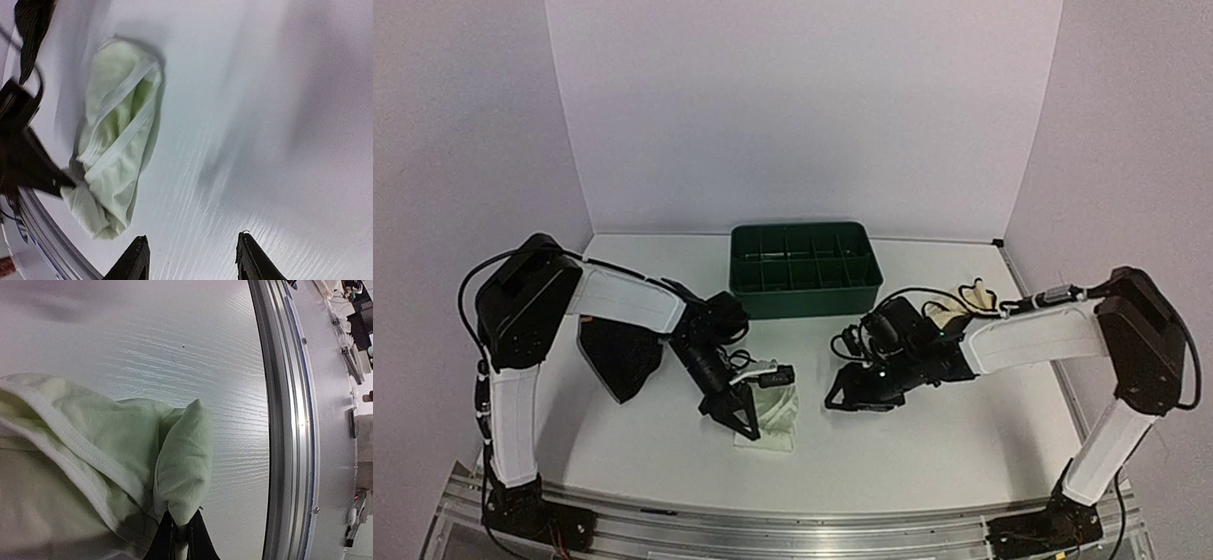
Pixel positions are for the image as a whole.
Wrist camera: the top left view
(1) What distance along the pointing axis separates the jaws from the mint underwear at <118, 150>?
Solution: Looks like 67 millimetres.
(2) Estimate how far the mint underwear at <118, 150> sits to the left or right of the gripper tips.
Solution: 52 millimetres to the left, roughly.
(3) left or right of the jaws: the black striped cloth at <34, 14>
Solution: Left!
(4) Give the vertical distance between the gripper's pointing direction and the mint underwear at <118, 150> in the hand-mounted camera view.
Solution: Move 15 millimetres up.
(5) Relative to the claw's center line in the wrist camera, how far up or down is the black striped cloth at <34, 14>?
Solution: Roughly 158 millimetres up.
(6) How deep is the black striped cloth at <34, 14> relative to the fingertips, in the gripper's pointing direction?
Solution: About 225 millimetres along the axis.
